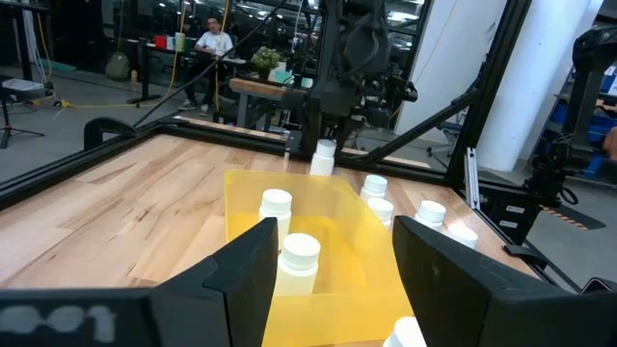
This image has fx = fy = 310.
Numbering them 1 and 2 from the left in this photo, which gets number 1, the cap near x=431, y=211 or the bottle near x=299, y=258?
the bottle
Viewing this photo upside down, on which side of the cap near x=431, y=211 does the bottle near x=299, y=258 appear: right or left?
right
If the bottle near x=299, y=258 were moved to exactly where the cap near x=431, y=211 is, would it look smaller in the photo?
yes
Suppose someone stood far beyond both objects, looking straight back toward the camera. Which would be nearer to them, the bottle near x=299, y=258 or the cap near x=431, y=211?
the cap
